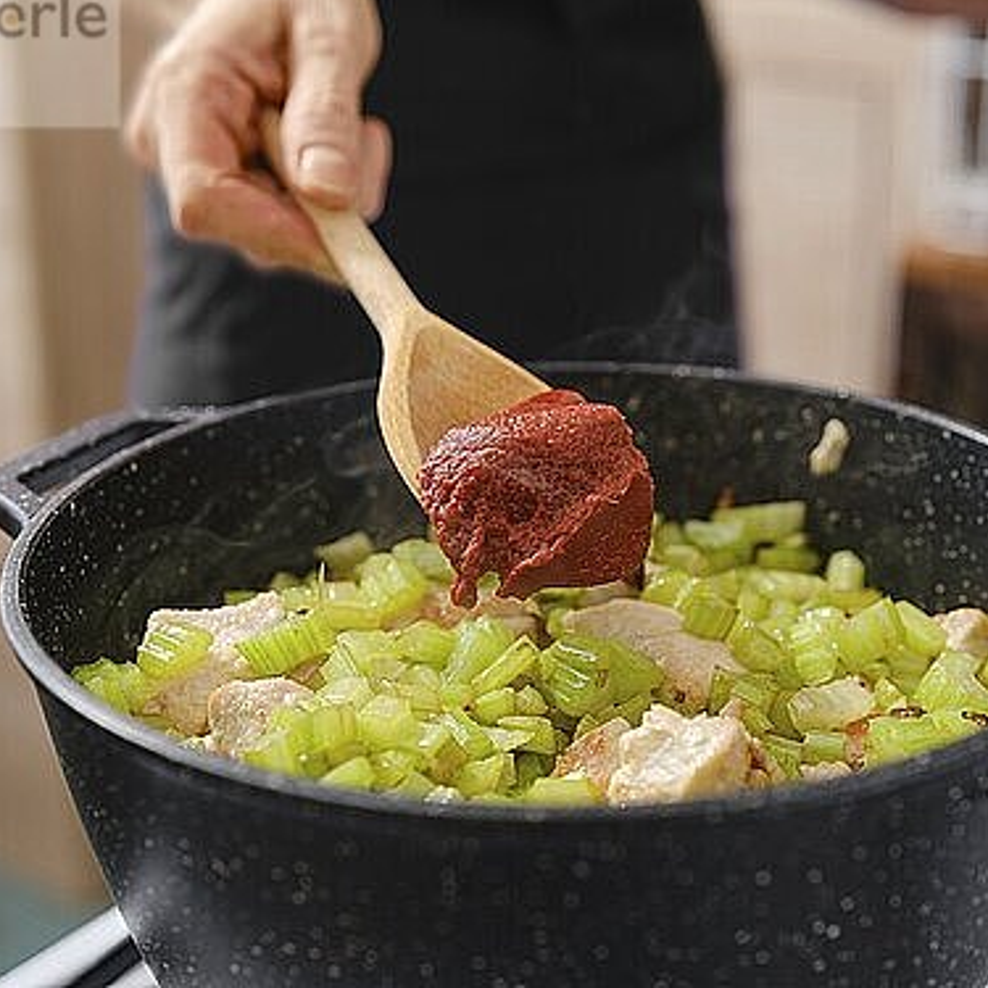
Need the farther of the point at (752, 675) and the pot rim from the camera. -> point at (752, 675)
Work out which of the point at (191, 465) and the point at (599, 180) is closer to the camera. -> point at (191, 465)
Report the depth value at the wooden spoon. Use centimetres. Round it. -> 75
